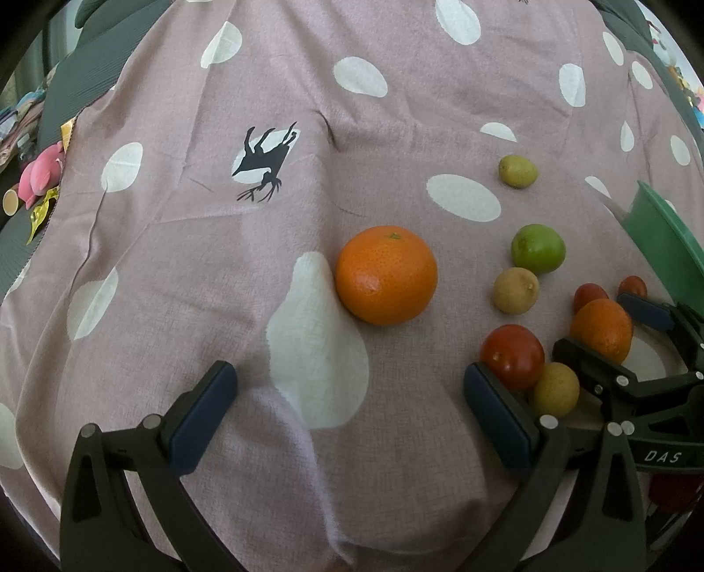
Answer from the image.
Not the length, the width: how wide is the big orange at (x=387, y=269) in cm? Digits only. 4.3
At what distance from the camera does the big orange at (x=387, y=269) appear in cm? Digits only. 10.4
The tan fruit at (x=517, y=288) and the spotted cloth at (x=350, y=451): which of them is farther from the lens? tan fruit
